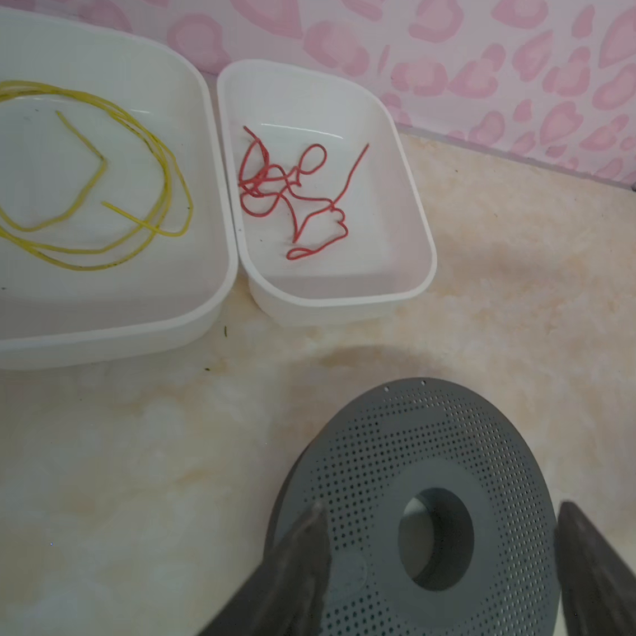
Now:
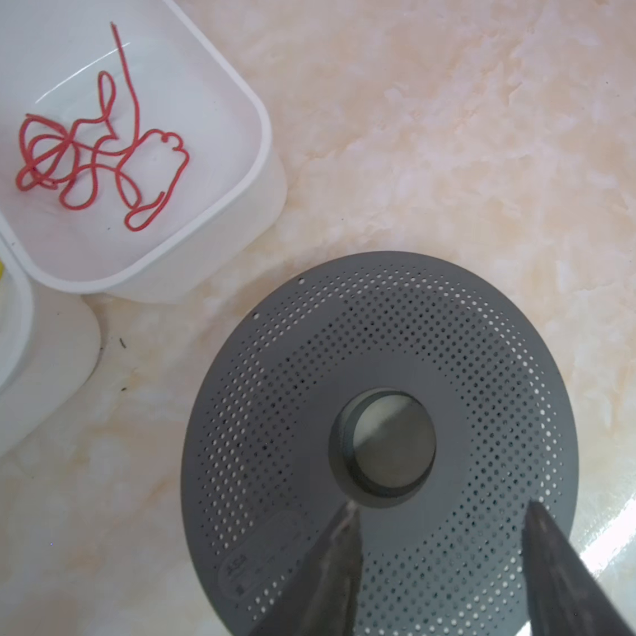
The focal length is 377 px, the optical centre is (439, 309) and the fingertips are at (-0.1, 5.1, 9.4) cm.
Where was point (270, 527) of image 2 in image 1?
[342, 562]
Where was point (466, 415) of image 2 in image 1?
[498, 544]
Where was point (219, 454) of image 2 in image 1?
[327, 480]
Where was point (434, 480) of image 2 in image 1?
[464, 584]
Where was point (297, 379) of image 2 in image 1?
[399, 453]
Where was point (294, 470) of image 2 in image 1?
[375, 523]
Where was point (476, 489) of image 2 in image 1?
[489, 606]
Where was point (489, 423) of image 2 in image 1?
[509, 558]
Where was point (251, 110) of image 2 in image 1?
[422, 248]
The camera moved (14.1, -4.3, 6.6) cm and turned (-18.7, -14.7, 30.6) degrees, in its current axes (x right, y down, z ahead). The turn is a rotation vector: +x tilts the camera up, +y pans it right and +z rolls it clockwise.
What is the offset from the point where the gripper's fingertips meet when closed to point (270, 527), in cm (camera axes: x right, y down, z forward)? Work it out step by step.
In image 1: (342, 562)
Lens distortion: small
Corrected for the turn = (342, 562) rotated by (18.7, 14.7, -30.6) degrees = (536, 405)
Parallax in x = 536 - 270 = 266 px
Pixels from centre = 536 - 439 = 97 px
Depth = (focal length * move right - pixels from centre * move ahead) / parallax = (377 * 14.1 - 97 * 6.6) / 266 = (5315.7 - 640.2) / 266 = 4675.5 / 266 = 17.6 cm
Right of the camera ≈ -7.9 cm
Down from the camera ≈ 9.5 cm
Offset = (right, down, depth) - fingertips = (-7.9, 9.5, 17.6) - (-0.1, 5.1, 9.4) = (-7.8, 4.4, 8.2) cm
Between the fingers? no
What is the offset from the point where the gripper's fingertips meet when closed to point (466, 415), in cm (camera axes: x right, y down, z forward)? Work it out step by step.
In image 1: (498, 544)
Lens distortion: small
Corrected for the turn = (498, 544) rotated by (18.7, 14.7, -30.6) degrees = (668, 334)
Parallax in x = 668 - 466 = 202 px
Pixels from centre = 668 - 439 = 229 px
Depth = (focal length * move right - pixels from centre * move ahead) / parallax = (377 * 14.1 - 229 * 6.6) / 202 = (5315.7 - 1511.4) / 202 = 3804.3 / 202 = 18.8 cm
Right of the camera ≈ 1.4 cm
Down from the camera ≈ 5.0 cm
Offset = (right, down, depth) - fingertips = (1.4, 5.0, 18.8) - (-0.1, 5.1, 9.4) = (1.5, -0.1, 9.4) cm
Between the fingers? no
